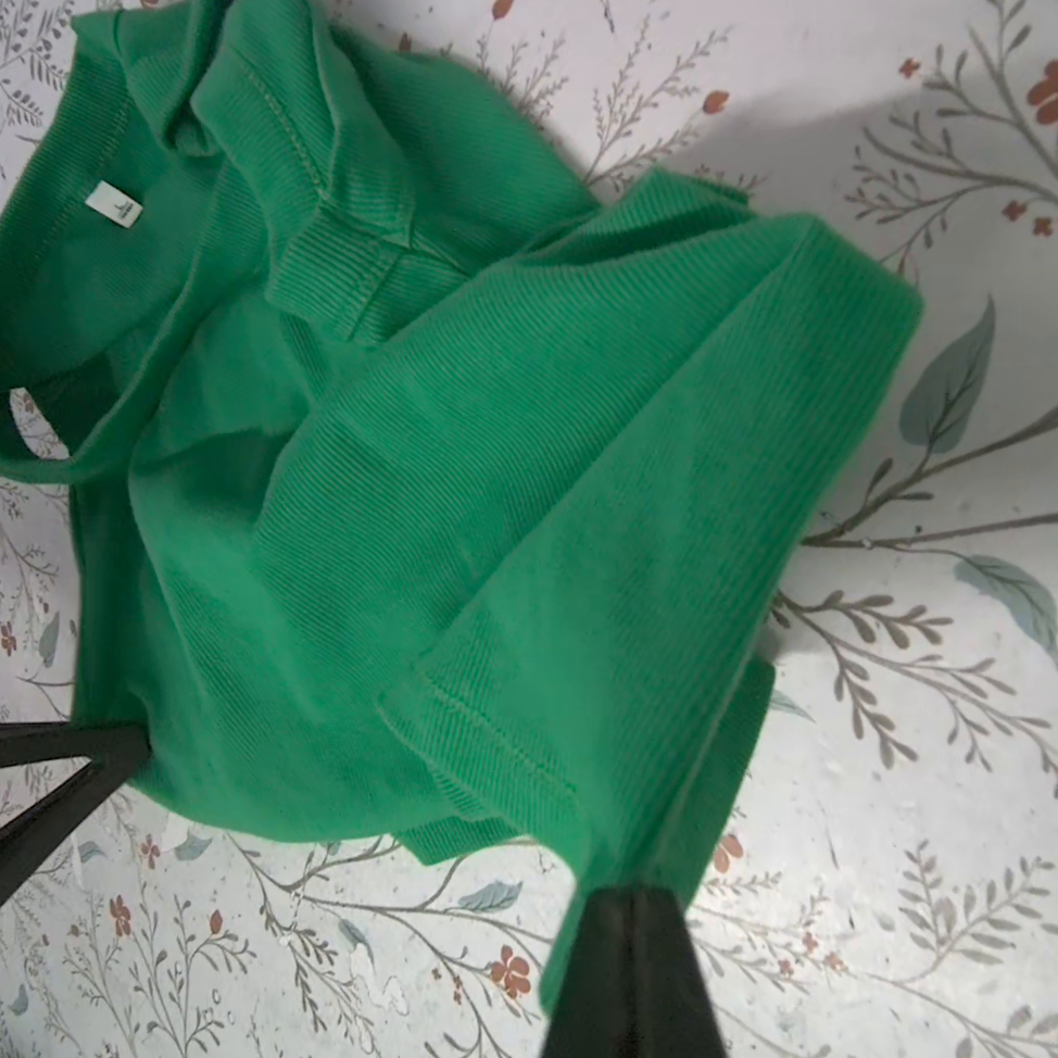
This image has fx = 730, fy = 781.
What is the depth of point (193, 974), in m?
0.320
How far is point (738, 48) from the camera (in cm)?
18.4
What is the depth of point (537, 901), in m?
0.223
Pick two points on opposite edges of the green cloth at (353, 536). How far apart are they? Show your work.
Physical size: about 23.7 cm
Edge pixels: (238, 829), (520, 117)
Size in the image = sqrt((520 - 238)^2 + (829 - 117)^2) = 766 px
